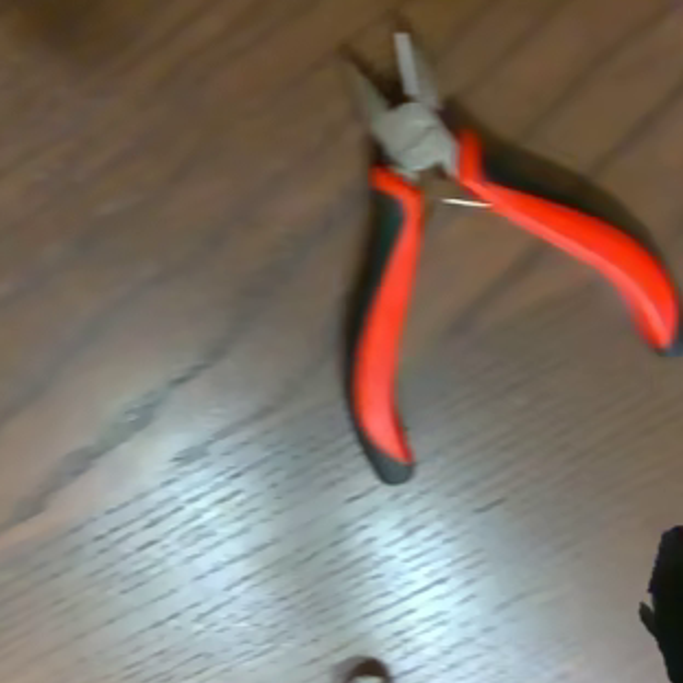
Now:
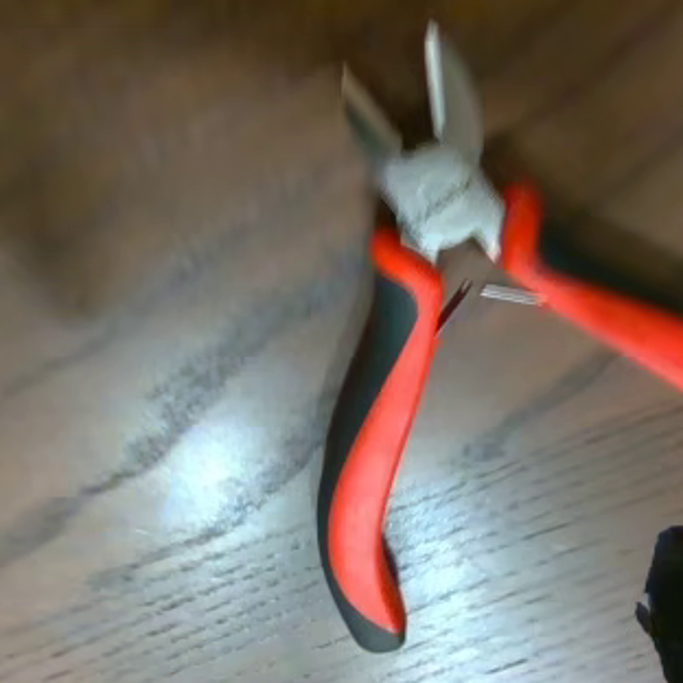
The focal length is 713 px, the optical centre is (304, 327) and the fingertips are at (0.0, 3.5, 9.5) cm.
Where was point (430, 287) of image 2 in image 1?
[412, 197]
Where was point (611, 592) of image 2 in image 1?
[560, 436]
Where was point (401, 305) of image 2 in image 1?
[394, 212]
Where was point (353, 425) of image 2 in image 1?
[366, 308]
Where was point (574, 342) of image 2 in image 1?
[514, 240]
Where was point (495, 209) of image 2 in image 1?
[451, 143]
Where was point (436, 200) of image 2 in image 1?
[412, 139]
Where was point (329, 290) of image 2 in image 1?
[343, 214]
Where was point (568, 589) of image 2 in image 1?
[528, 436]
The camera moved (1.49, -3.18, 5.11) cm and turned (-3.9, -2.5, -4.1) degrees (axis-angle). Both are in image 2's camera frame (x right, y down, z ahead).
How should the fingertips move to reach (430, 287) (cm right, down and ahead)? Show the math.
Same point in image 1: (412, 197)
Lens distortion: small
Corrected for the turn = (412, 197) rotated by (3.9, 2.5, 4.1) degrees = (457, 154)
Shift in y = 154 - 287 = -133 px
Pixels from centre = 154 - 327 = -173 px
Depth = (focal length * move down - pixels from centre * move ahead) / shift = (713 * (-3.18) - (-173) * 5.11) / (-133) = (-2267.34 - (-884.03)) / (-133) = -1383.31 / (-133) = 10.4 cm
Right of the camera = (x - centre x) * depth / focal length = (430 - 304) * 10.4 / 713 = 1.8 cm
Down from the camera = (y - centre y) * depth / focal length = (287 - 327) * 10.4 / 713 = -0.6 cm
From the fingertips = (right, down, depth) - fingertips = (1.8, -0.6, 10.4) - (0.0, 3.5, 9.5) = (1.8, -4.1, 0.9) cm
Between the fingers? no
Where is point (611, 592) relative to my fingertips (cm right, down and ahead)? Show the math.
Same point in image 1: (560, 436)
Lens distortion: small
Corrected for the turn = (560, 436) rotated by (3.9, 2.5, 4.1) degrees = (586, 407)
Shift in y = 407 - 592 = -185 px
Pixels from centre = 407 - 327 = 80 px
Depth = (focal length * move down - pixels from centre * move ahead) / shift = (713 * (-3.18) - 80 * 5.11) / (-185) = (-2267.34 - 408.8) / (-185) = -2676.14 / (-185) = 14.5 cm
Right of the camera = (x - centre x) * depth / focal length = (611 - 304) * 14.5 / 713 = 6.2 cm
Down from the camera = (y - centre y) * depth / focal length = (592 - 327) * 14.5 / 713 = 5.4 cm
From the fingertips = (right, down, depth) - fingertips = (6.2, 5.4, 14.5) - (0.0, 3.5, 9.5) = (6.2, 1.9, 5.0) cm
Between the fingers? no
